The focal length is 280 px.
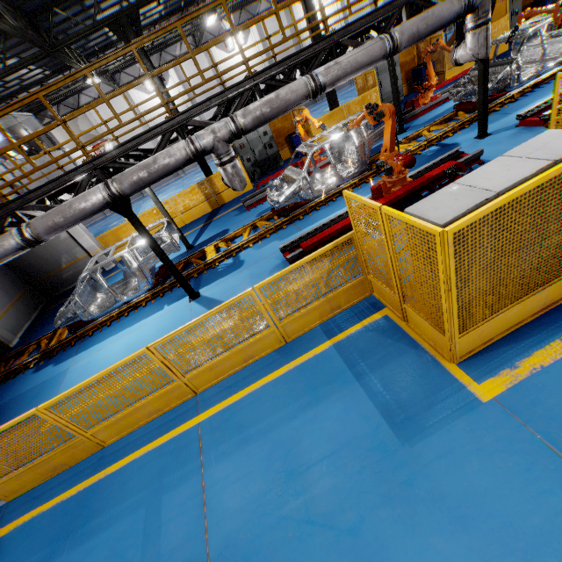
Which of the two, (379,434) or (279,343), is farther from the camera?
(279,343)

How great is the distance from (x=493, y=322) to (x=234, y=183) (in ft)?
18.7

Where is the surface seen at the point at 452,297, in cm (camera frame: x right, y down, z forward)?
(198, 19, 323)

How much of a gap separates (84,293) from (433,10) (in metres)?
12.4

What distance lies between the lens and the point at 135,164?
636 cm

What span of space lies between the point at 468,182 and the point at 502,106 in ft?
33.2

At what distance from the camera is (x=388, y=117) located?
6887mm

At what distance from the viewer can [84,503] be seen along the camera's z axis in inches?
183

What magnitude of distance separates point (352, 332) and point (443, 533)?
9.25ft

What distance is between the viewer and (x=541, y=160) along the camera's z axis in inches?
120

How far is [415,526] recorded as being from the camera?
2.91m

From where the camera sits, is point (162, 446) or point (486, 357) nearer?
point (486, 357)

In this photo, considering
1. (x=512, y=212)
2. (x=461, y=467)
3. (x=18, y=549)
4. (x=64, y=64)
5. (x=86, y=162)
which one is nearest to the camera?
(x=512, y=212)

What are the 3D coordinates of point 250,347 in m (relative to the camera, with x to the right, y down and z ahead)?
(-0.58, 1.26, 5.34)

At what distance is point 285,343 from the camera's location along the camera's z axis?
5547 millimetres

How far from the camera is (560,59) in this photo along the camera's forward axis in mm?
9570

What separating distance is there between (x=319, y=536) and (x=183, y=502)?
80.0 inches

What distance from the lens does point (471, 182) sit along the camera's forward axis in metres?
3.27

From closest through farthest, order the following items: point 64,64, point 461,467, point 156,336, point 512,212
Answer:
point 512,212 → point 461,467 → point 156,336 → point 64,64

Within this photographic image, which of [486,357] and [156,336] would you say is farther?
[156,336]

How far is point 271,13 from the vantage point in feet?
19.3

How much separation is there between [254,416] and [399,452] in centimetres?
222

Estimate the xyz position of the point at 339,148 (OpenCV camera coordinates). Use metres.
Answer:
(2.18, -4.94, 10.51)
